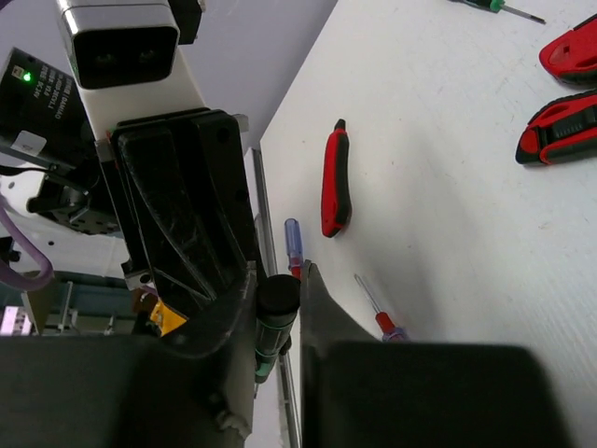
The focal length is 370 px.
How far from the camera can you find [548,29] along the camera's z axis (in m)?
0.258

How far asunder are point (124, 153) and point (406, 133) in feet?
0.939

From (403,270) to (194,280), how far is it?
209mm

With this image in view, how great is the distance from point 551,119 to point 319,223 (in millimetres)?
295

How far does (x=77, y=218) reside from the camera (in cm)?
29.6

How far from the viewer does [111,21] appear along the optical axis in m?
0.138

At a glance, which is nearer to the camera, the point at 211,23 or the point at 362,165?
the point at 362,165

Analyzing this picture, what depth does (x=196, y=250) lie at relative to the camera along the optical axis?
6.86 inches

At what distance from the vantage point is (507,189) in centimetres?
26.3

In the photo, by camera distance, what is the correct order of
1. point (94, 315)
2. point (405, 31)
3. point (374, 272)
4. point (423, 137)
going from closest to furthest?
point (423, 137) < point (374, 272) < point (405, 31) < point (94, 315)

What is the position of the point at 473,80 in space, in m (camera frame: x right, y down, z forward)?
(0.148, -0.126, 0.307)

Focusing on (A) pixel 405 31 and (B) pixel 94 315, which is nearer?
(A) pixel 405 31

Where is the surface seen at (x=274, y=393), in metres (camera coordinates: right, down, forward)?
(-0.033, 0.225, 0.501)

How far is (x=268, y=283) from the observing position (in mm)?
122

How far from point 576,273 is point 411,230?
140mm

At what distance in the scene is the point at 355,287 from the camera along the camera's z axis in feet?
1.295

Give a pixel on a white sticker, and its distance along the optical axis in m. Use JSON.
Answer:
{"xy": [29, 143], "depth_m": 0.217}

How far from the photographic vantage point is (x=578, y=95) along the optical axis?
0.220 meters
